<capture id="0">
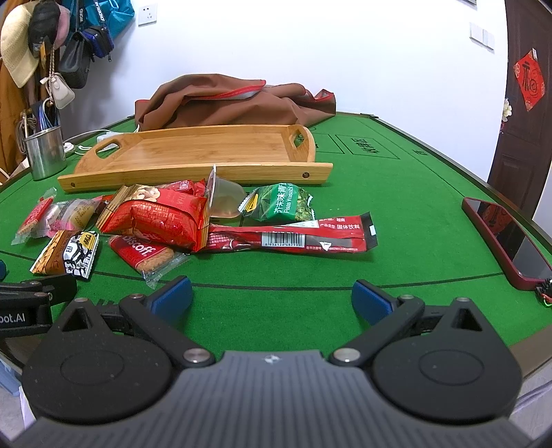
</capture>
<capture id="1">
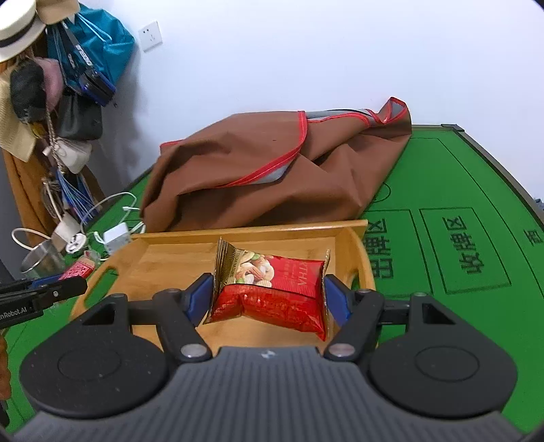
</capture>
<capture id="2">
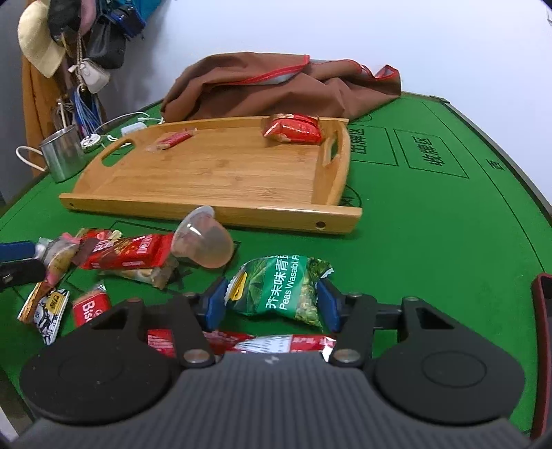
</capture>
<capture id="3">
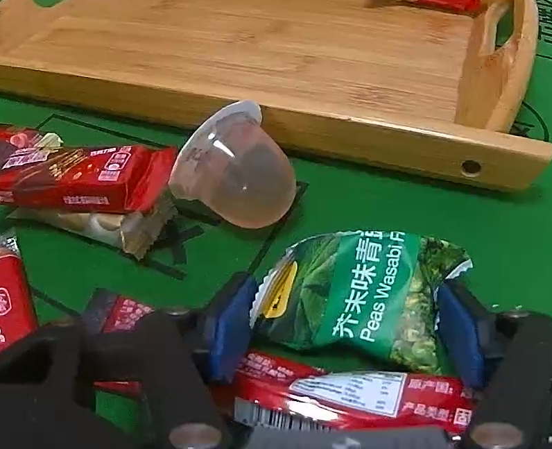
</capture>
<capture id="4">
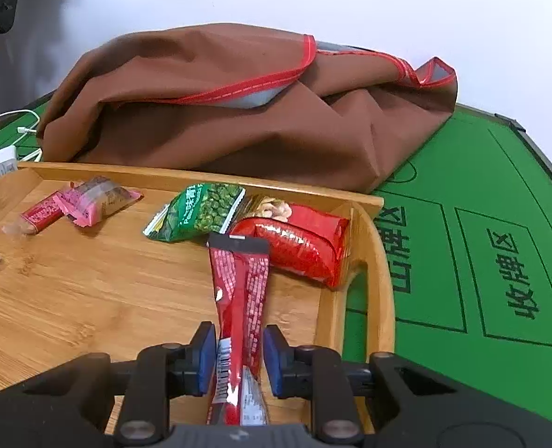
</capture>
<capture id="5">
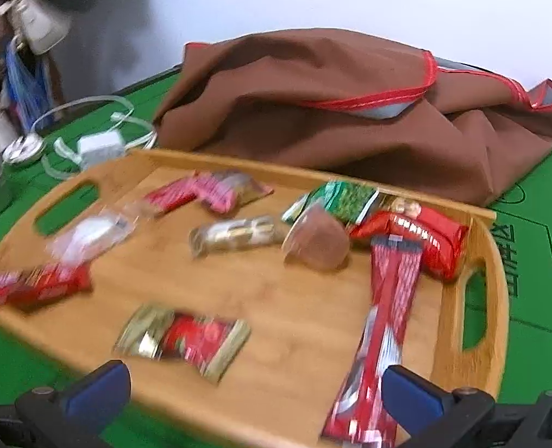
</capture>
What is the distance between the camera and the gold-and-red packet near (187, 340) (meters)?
0.214

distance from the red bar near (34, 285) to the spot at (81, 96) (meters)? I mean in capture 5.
1.108

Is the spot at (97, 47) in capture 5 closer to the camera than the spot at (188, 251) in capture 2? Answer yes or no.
no

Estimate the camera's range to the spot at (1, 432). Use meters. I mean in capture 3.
0.058

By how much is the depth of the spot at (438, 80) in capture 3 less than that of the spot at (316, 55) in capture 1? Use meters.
0.339

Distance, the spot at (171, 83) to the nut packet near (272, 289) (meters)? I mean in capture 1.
0.850

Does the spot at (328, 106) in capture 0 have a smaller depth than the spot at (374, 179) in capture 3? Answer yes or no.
no

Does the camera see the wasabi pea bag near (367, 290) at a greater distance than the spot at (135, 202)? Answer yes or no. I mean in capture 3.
no

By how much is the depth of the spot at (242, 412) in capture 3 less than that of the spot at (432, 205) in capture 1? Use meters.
0.197

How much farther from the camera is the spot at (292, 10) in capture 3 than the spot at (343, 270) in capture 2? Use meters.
0.138

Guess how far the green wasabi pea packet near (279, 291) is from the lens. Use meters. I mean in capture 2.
0.133

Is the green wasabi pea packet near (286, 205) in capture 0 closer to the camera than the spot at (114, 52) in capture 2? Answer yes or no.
yes

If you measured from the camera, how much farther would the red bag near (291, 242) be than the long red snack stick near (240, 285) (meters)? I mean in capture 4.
0.042

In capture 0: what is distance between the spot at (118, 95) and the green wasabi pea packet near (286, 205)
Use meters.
1.093

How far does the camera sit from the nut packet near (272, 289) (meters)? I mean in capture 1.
0.129

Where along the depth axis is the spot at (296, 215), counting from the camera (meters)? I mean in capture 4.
0.220

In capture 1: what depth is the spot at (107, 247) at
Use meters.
0.399

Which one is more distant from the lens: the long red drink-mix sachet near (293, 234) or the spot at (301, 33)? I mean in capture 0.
spot at (301, 33)

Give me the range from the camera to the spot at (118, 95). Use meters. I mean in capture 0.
0.887

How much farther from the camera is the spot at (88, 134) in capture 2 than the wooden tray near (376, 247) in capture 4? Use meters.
0.533

